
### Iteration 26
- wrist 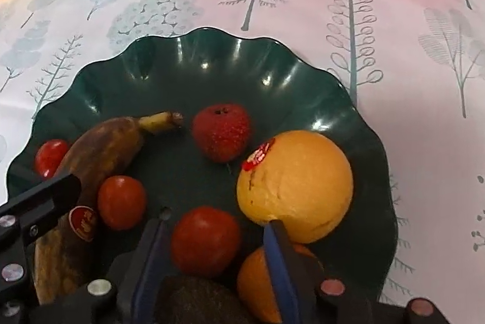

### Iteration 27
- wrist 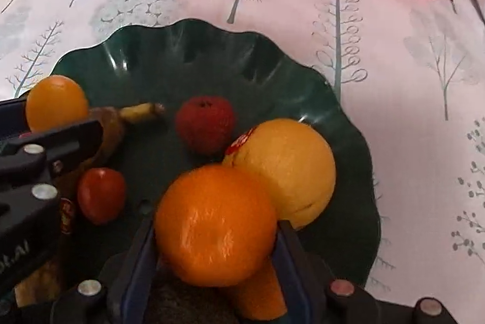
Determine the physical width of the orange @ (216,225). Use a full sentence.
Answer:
The span of the orange @ (216,225) from edge to edge is 1.7 inches.
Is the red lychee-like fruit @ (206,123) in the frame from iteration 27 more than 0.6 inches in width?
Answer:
yes
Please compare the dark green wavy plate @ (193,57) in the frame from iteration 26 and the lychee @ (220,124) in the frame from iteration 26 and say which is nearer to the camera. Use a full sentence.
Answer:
When the dark green wavy plate @ (193,57) in the frame from iteration 26 and the lychee @ (220,124) in the frame from iteration 26 are compared by distance to the camera, the closer is the lychee.
